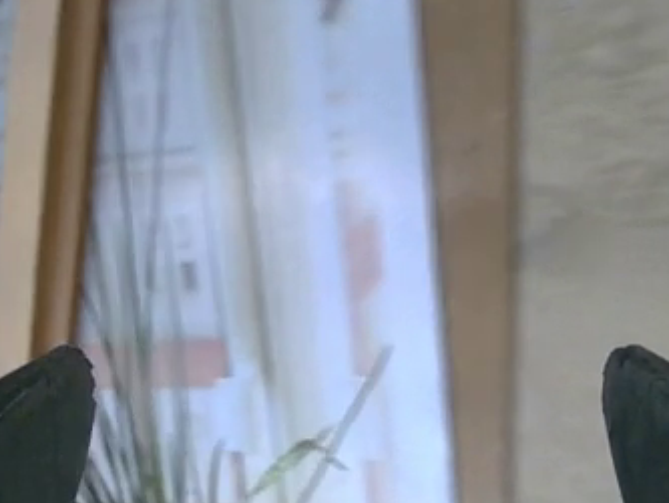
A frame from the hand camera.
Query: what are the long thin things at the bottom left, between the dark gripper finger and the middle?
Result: they look like thin green plant leaves or stems.
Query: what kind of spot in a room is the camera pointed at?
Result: by a window, next to a wall
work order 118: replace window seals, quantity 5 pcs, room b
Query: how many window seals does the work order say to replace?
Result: it says to replace 5 pcs.
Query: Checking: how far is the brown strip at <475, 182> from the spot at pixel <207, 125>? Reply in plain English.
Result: The estimated distance from the spot at pixel <207, 125> to the brown strip at <475, 182> is 8.2 centimetres.
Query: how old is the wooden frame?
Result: can't tell from the photo
